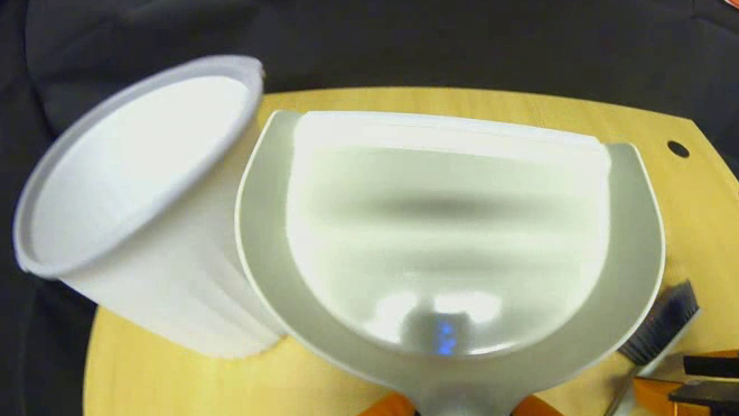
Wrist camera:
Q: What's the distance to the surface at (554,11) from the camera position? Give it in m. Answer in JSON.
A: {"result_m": 0.384}
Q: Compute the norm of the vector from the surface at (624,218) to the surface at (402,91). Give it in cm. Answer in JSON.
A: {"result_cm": 47.3}
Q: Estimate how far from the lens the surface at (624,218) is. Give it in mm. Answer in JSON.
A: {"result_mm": 140}
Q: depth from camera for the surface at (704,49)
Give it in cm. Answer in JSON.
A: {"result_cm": 35.3}
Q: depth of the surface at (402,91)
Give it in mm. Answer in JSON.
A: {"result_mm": 553}
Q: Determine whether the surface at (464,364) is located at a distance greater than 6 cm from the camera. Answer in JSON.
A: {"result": true}
